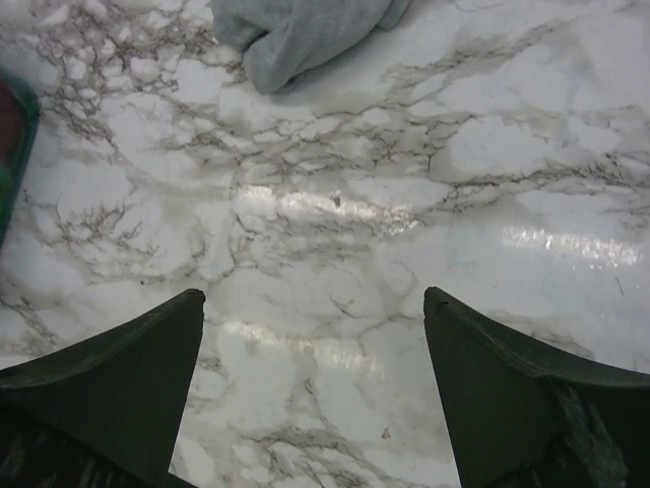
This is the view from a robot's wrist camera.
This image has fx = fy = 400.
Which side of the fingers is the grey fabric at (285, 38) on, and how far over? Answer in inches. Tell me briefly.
0.8 inches left, more or less.
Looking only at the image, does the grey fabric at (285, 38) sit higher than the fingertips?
Yes.
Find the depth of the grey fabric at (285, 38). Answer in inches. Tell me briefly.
10.7 inches from the camera.
